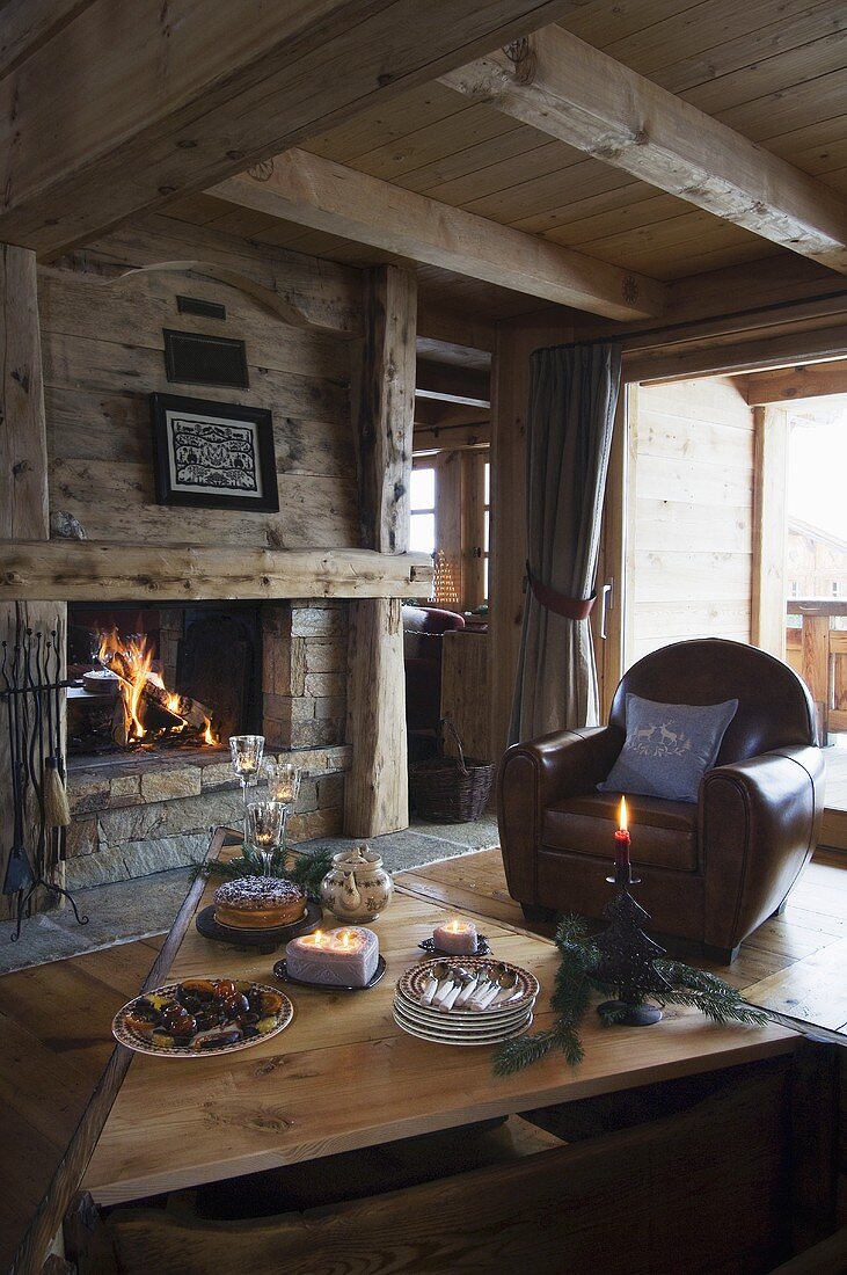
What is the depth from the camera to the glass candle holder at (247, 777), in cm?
261.3
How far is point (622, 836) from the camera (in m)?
1.875
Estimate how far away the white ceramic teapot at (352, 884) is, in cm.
234.8
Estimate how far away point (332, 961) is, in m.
2.010
